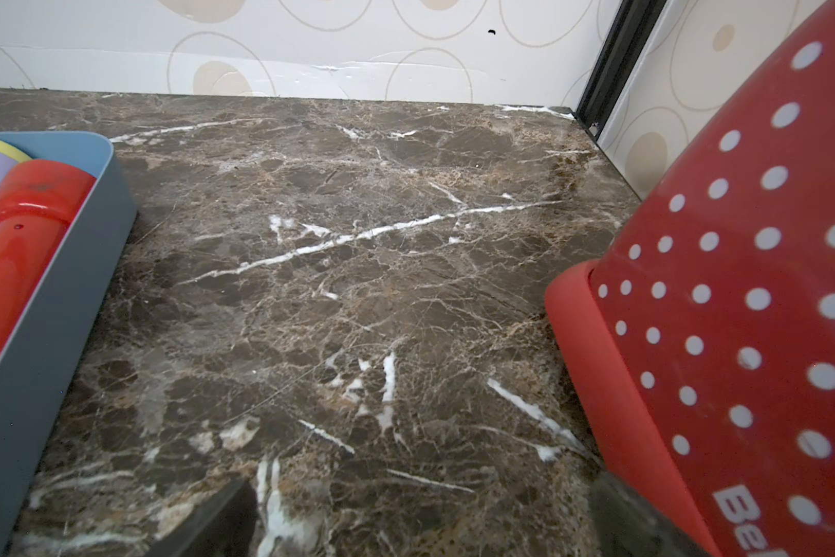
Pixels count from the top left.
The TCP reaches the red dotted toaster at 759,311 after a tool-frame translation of 0.100 m to the right, 0.038 m up and 0.030 m forward.
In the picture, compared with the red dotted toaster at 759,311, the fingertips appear lower.
